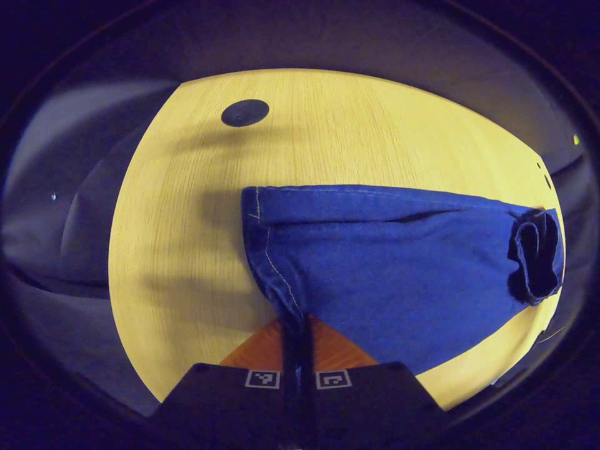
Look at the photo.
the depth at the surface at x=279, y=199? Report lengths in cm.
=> Roughly 15 centimetres
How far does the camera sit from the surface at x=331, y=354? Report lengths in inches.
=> Roughly 3 inches
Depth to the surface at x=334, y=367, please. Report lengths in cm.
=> Roughly 7 centimetres
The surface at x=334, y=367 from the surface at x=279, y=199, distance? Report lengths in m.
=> Roughly 0.13 metres
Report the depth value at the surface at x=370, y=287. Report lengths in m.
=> Roughly 0.14 metres
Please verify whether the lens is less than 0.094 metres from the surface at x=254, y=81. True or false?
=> False
